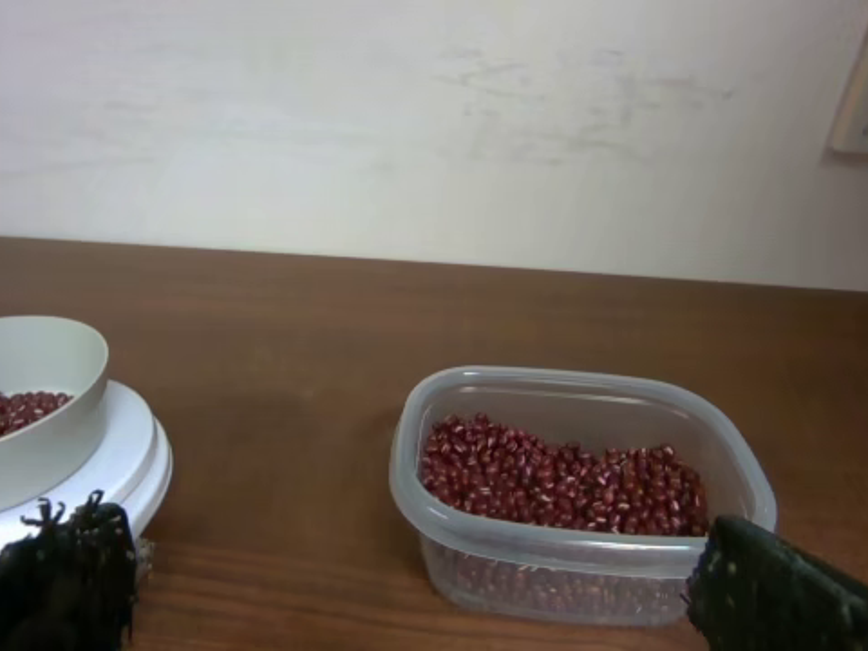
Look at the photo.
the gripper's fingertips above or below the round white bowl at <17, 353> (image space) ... below
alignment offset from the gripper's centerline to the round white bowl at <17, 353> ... 22.7 centimeters left; 7.8 centimeters down
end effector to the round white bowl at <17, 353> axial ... 21.4 centimeters
